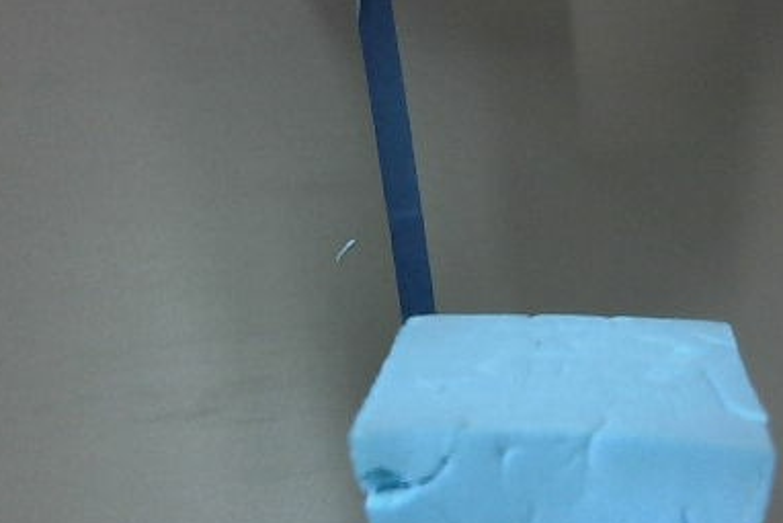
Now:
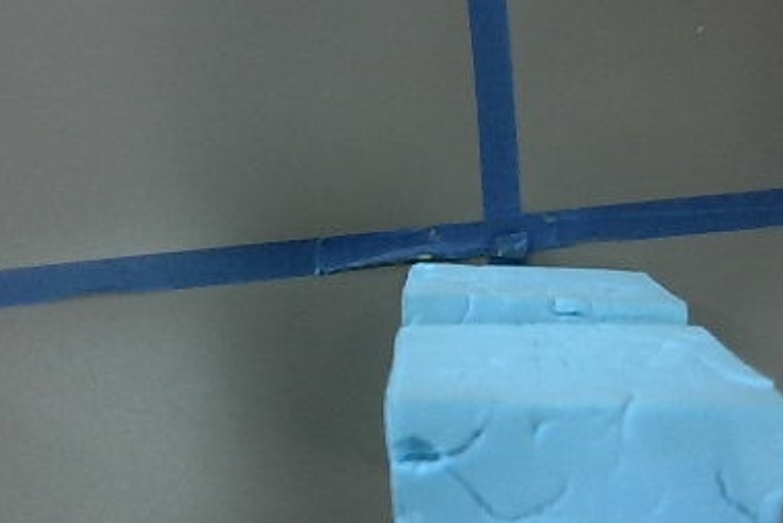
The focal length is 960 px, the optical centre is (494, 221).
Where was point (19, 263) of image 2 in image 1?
out of view
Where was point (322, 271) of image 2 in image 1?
out of view
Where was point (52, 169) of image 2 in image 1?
out of view
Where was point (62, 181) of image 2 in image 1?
out of view
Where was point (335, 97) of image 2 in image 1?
out of view
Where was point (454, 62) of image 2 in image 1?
out of view
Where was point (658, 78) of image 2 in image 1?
out of view
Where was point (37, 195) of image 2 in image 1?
out of view
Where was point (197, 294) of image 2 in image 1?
out of view
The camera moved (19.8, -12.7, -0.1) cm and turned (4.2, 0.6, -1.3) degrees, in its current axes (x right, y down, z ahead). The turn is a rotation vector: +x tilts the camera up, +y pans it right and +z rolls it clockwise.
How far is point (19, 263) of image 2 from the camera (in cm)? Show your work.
Same point in image 1: out of view, so can't triangulate
Depth ≈ 25.2 cm
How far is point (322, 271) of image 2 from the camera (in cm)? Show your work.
Same point in image 1: out of view, so can't triangulate
Depth ≈ 25.3 cm
